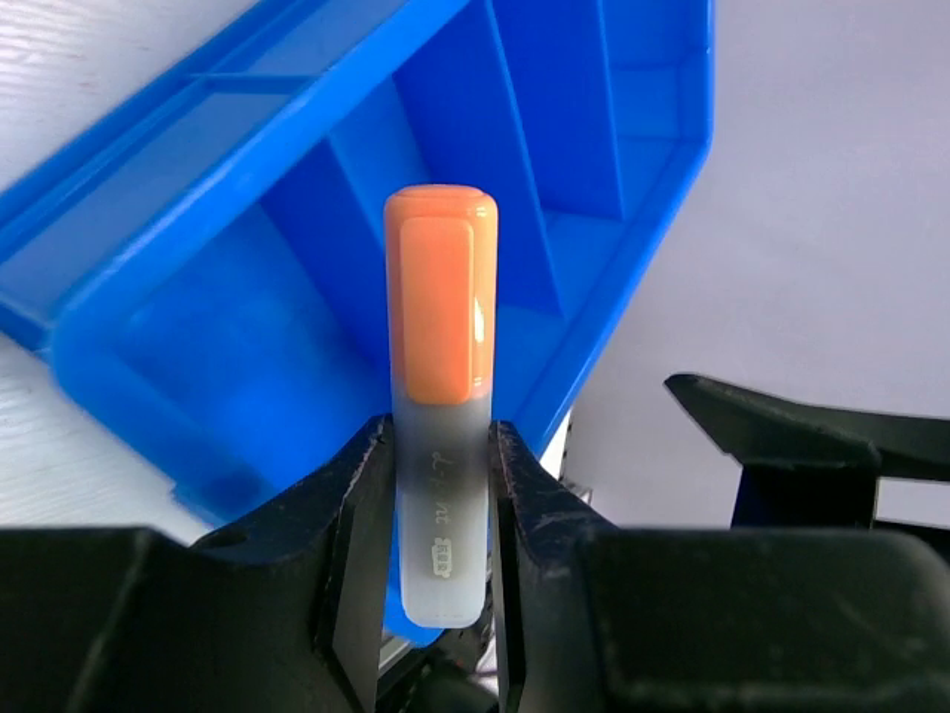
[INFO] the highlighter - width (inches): 0.9
